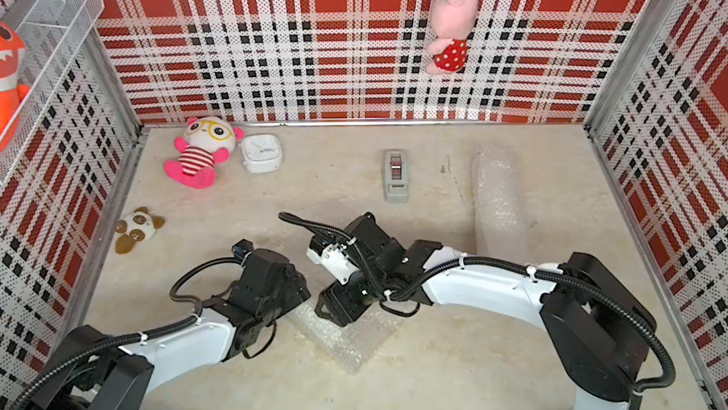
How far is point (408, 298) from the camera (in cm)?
65.3
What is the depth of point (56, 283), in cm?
95.7
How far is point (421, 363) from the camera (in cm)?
86.7
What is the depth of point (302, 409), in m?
0.82
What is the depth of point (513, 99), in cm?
124.2
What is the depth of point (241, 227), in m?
1.05
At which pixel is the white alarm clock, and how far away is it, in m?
(262, 152), 1.142 m
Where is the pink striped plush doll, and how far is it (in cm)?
(207, 142), 111.8 cm
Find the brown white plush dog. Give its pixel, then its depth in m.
(139, 225), 1.014 m
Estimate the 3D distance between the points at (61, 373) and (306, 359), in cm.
49.5
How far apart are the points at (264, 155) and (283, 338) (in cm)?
42.5
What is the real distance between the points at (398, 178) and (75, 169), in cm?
69.3
